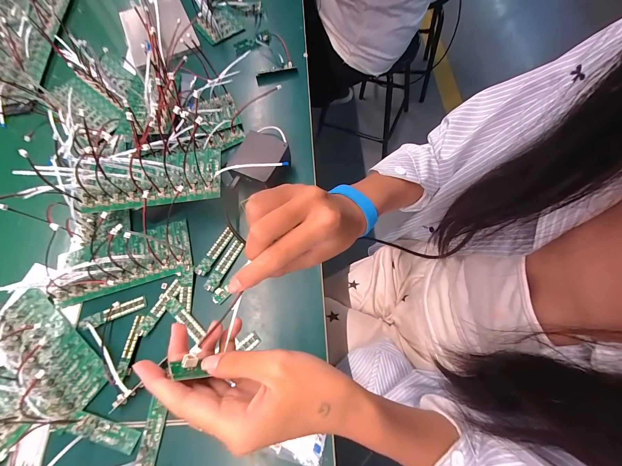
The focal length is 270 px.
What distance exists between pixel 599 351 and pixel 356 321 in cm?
35.9

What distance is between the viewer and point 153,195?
0.388 m

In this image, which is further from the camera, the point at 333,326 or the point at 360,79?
the point at 360,79

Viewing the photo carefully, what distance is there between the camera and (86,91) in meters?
0.542

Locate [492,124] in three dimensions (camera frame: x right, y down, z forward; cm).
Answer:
(18.4, -11.1, 28.0)

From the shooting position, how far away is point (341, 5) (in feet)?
2.449

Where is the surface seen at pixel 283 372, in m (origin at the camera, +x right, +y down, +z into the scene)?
(-0.017, 0.087, 0.171)

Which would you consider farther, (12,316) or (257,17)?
(257,17)

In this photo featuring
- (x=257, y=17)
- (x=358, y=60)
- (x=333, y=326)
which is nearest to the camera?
(x=333, y=326)

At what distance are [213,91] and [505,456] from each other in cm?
60.5

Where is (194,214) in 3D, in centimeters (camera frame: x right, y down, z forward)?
(-18.8, -3.1, 44.3)

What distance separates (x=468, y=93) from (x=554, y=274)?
2471mm

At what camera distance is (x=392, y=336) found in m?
0.475

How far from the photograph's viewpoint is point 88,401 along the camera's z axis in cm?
34.3

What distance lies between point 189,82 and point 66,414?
1.874 feet

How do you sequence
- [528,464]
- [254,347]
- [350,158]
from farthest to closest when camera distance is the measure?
1. [350,158]
2. [254,347]
3. [528,464]

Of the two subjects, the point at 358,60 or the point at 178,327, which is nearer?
the point at 178,327

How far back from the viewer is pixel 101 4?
1.055m

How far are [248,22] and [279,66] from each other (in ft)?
0.520

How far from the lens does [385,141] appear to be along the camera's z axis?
3.833ft

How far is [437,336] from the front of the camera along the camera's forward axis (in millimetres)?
409

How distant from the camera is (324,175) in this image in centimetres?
124.1

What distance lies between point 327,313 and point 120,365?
30.1cm
